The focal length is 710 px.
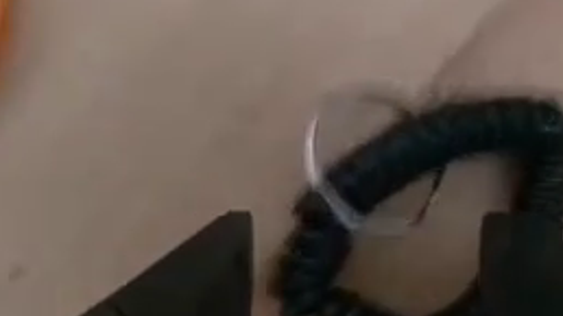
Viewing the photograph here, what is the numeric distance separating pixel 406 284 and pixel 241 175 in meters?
0.03

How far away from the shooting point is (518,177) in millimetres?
122

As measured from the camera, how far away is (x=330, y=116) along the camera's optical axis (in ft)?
0.39

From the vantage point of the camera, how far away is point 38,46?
0.370ft

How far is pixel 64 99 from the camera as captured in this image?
114 millimetres

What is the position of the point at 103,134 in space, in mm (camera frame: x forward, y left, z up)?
(114, 28, 4)

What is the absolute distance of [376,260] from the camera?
12.0 centimetres

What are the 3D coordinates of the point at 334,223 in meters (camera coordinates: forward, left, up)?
(0.113, -0.009, -0.010)

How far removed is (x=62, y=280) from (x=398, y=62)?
6.5 centimetres

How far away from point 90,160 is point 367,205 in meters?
0.04

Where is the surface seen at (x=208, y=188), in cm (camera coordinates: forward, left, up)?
(11.7, 1.2, -0.5)

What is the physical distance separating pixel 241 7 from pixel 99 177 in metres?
0.04

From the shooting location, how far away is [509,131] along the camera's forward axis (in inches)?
4.51

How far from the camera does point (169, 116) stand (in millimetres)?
115

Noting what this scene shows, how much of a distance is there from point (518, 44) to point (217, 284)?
0.07 m

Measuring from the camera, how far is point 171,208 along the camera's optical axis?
116 mm

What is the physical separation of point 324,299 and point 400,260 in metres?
0.01

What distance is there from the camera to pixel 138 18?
0.374 feet
